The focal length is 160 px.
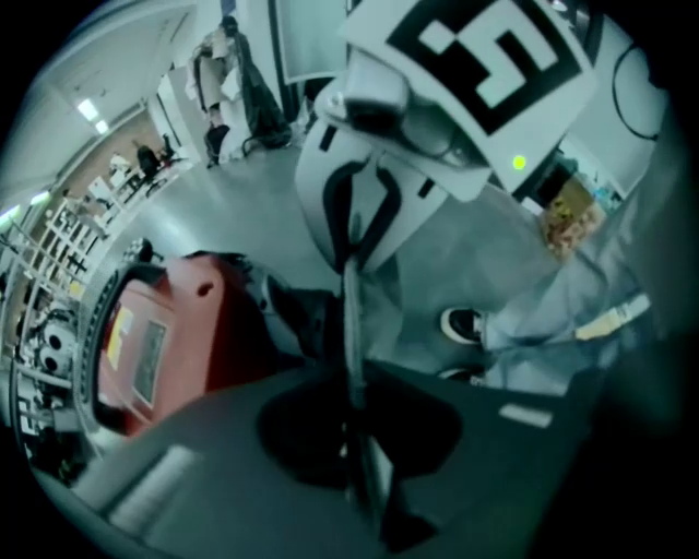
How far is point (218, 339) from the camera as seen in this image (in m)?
0.077

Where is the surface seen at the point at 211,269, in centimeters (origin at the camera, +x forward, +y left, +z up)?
(10.2, 10.5, 0.8)

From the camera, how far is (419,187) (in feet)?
0.291

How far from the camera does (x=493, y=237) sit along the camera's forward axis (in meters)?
0.734

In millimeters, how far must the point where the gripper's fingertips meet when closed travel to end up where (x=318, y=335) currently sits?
39

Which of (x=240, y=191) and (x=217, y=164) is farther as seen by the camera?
(x=217, y=164)

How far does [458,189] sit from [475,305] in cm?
64.2

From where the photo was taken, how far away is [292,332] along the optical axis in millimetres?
117

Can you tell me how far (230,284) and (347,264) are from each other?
9.4 centimetres

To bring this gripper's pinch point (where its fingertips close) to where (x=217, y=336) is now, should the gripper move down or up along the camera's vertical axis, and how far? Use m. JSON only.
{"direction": "up", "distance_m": 0.020}

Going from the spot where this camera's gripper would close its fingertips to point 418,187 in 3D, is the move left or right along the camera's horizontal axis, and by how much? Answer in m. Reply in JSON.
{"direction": "right", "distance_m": 0.033}

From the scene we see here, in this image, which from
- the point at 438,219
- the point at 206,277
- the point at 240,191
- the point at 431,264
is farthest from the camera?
the point at 240,191

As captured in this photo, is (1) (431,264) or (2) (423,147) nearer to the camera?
(2) (423,147)

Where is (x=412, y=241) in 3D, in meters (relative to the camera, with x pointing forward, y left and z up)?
(0.692, -0.266, 0.167)

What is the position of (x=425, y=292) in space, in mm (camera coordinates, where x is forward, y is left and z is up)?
(574, -270, -46)

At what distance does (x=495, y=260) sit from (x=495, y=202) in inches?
24.99

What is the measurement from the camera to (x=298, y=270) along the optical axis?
2.024 ft

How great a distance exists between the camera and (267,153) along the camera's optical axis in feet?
4.167

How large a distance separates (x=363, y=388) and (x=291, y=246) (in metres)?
0.678

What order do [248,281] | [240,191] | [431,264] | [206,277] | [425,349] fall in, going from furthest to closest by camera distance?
[240,191]
[431,264]
[425,349]
[248,281]
[206,277]

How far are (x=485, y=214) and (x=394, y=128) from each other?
3.814ft

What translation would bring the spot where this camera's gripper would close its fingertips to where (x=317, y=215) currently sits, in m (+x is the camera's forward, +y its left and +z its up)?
(0.002, 0.033, 0.099)

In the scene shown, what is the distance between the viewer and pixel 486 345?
1.381 feet

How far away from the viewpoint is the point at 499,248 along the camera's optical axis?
2.295ft

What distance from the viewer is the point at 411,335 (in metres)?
0.495

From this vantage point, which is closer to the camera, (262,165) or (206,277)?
(206,277)

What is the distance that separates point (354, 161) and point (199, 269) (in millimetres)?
136
